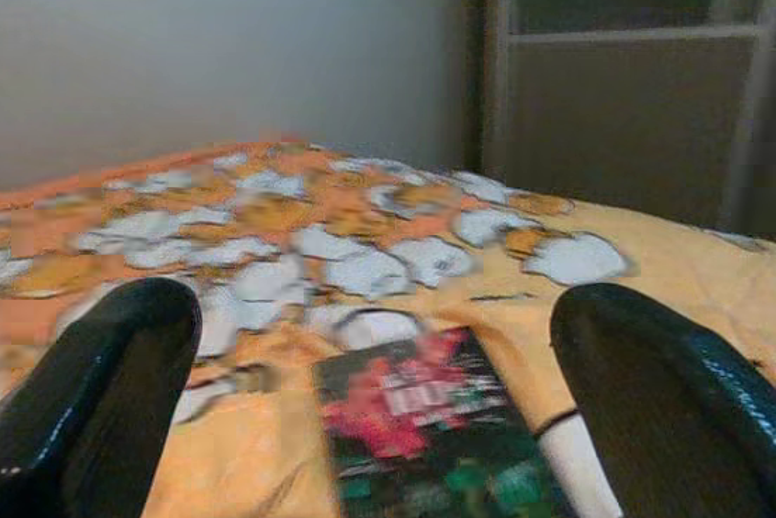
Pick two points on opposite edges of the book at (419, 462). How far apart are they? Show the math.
True span ≈ 13.6 cm
Endpoints: (336, 485), (529, 432)
Span in the image = sqrt((529 - 336)^2 + (485 - 432)^2) = 200 px
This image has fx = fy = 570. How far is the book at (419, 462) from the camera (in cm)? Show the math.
Depth = focal length * true span / span in the image = 570 * 13.6 / 200 = 38.8 cm
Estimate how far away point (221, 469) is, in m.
0.39
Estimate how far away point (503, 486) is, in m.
0.36
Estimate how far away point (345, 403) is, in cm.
43.9
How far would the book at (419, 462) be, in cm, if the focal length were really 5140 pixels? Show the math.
Depth = focal length * true span / span in the image = 5140 * 13.6 / 200 = 349.5 cm
